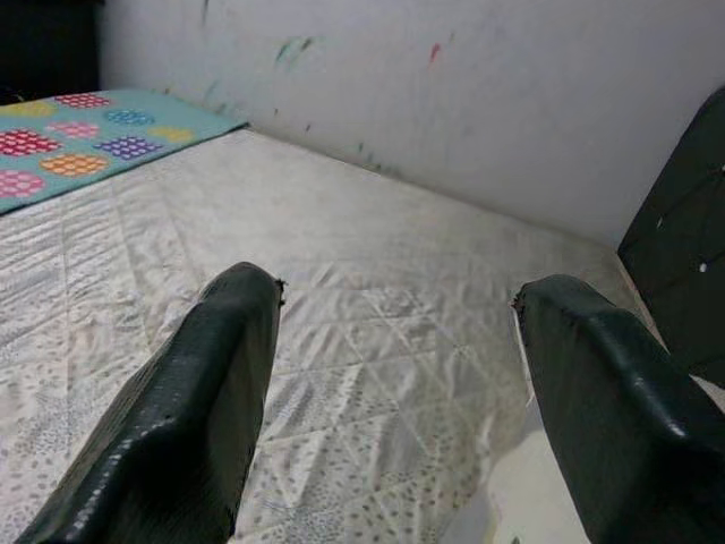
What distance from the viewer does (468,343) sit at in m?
0.79

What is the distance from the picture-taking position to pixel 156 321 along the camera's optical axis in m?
0.67

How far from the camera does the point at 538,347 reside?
9.5cm

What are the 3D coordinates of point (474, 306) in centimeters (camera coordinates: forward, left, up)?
(89.0, -21.3, -7.2)

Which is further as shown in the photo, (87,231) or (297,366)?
(87,231)

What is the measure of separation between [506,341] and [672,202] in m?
0.61

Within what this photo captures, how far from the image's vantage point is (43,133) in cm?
107.6

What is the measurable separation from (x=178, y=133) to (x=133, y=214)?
47.1 centimetres

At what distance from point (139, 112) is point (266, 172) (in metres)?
0.46

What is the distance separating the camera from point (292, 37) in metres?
1.33

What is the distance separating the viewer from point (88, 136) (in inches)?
44.15

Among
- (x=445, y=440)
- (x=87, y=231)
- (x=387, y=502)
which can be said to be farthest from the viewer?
(x=87, y=231)

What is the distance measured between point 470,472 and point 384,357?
206mm

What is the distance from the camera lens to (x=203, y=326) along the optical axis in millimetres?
69

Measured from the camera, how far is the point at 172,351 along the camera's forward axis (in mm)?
64

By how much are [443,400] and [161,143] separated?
0.97 meters

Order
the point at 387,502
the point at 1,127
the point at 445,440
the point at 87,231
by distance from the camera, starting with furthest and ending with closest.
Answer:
the point at 1,127, the point at 87,231, the point at 445,440, the point at 387,502

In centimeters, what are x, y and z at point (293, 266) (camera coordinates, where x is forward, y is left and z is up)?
(85.9, 13.1, 0.5)

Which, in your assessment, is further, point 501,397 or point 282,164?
point 282,164

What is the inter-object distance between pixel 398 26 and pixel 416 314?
0.85m

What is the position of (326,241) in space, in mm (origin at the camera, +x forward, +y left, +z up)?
(968, 78, 58)

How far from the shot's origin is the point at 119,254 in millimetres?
775

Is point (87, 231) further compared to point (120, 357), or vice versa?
point (87, 231)
